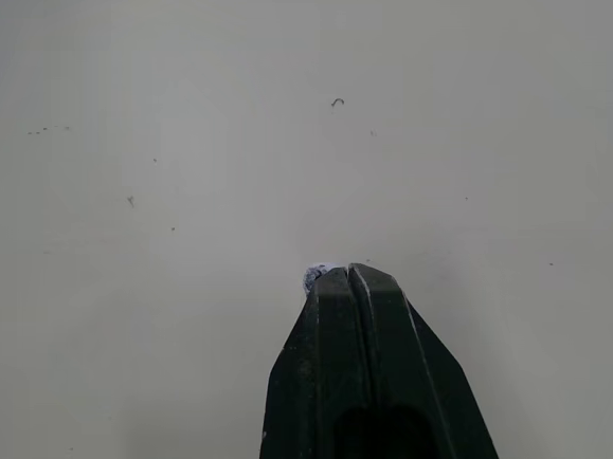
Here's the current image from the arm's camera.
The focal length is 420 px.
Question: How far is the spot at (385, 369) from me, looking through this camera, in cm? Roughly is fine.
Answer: roughly 6 cm

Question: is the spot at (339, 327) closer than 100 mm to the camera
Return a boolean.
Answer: true

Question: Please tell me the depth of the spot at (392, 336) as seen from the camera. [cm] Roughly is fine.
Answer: roughly 7 cm

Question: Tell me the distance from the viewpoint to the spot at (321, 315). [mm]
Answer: roughly 71 mm

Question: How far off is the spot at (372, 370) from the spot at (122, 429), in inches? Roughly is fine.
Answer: roughly 3 in

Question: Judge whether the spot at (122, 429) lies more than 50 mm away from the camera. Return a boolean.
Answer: true

